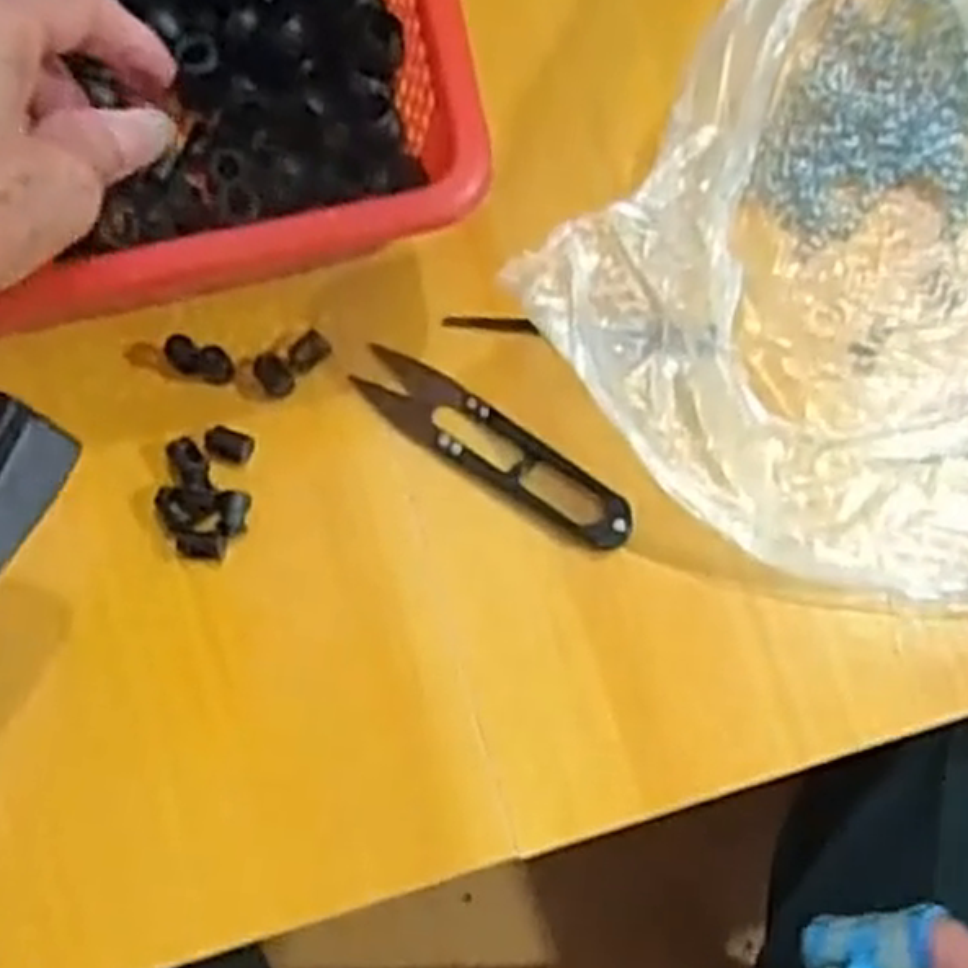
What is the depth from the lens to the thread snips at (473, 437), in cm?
38.4
